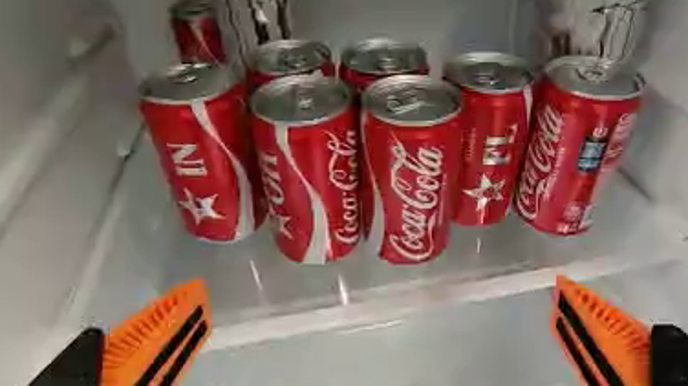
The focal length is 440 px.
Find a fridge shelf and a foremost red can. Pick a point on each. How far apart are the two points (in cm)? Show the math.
Fridge shelf: pixel (379, 304), depth: about 25.3 cm
Foremost red can: pixel (412, 174), depth: about 22.5 cm
Gap across the image: about 7.6 cm
Depth gap = 25.3 - 22.5 = 2.8 cm
Straight-line distance = sqrt(gap across the image^2 + depth gap^2) = sqrt(7.6^2 + 2.8^2) = 8.1 cm
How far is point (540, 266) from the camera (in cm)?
28.6
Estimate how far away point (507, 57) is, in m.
0.270
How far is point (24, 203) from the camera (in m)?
0.225
